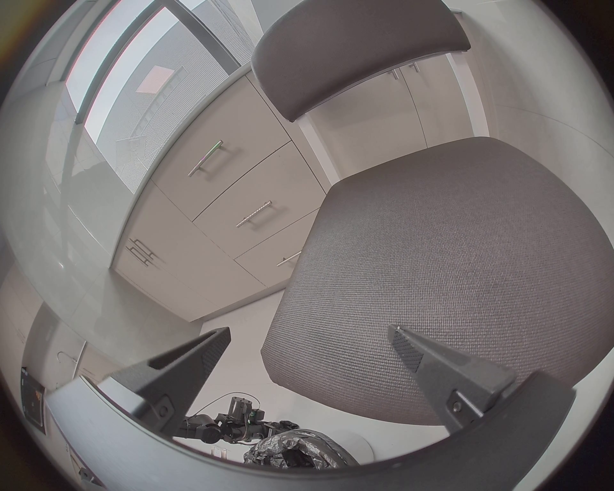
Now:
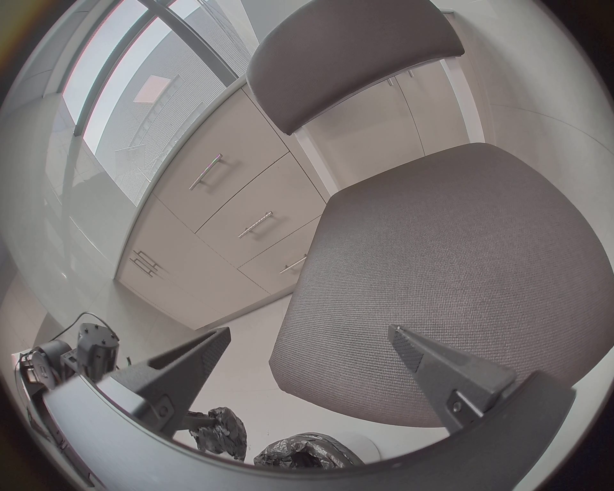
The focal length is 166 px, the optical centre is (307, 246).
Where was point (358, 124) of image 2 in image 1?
[361, 116]
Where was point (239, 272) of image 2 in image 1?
[236, 263]
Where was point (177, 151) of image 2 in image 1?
[177, 137]
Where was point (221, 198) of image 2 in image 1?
[219, 186]
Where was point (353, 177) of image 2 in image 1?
[355, 169]
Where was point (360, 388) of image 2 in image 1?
[362, 380]
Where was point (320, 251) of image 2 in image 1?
[319, 236]
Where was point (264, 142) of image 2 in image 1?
[266, 129]
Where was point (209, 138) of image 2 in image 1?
[211, 125]
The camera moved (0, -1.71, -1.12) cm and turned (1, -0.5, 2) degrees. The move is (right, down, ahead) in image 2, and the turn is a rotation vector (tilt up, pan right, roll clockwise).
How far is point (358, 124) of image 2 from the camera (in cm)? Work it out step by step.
Match in image 1: (361, 116)
Lens distortion: too large to triangulate
Estimated depth ≈ 38.3 cm
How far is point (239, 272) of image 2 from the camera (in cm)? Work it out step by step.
Match in image 1: (236, 263)
Lens distortion: small
With the camera's turn undone = (236, 263) rotated by (-1, 0.5, -2) degrees = (238, 268)
Shift in y = 268 - 272 = -4 px, too small to triangulate
Estimated depth ≈ 68.2 cm
